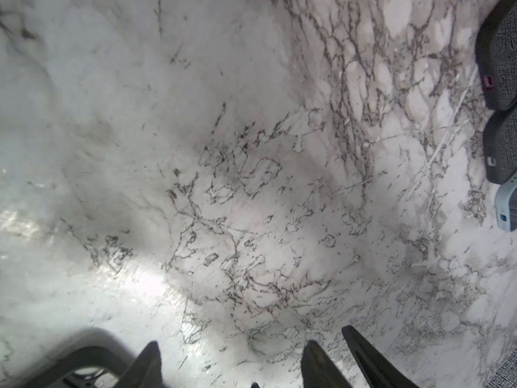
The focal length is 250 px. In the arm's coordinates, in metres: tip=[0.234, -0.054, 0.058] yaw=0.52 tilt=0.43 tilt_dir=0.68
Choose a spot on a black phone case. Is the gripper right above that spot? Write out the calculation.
Black phone case: pixel (511, 25)
Going straight down, the gripper lands at: (186, 276)
Offset right in the image ≈ 0.225 m
Offset up in the image ≈ 0.128 m
Image right, in the arm's axes = (cos(yaw), sin(yaw)) = (cos(0.52), sin(0.52)) = (0.868, 0.497)
Image up, in the arm's axes = (-sin(yaw), cos(yaw)) = (-0.497, 0.868)
Move = offset right · image right + offset up · image up = 0.225 · (0.868, 0.497) + 0.128 · (-0.497, 0.868) = (0.132, 0.223) m
Target = tip + move = (0.234, -0.054) + (0.132, 0.223) = (0.366, 0.169) m
Distance to move = √(0.132² + 0.223²) = 0.259 m
Lined up (within 0.02 m)? 0.259 ≥ 0.02, so no
